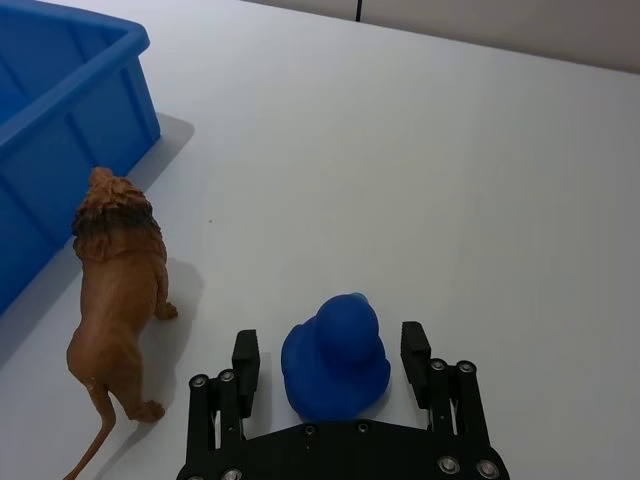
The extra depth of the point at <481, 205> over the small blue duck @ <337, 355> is 10 centimetres.
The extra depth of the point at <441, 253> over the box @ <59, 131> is 3 centimetres.
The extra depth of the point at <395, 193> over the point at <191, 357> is 7 centimetres.
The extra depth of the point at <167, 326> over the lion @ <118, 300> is 5 centimetres.
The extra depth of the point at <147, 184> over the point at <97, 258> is 10 centimetres.
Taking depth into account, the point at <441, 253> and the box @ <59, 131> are 21 centimetres apart.
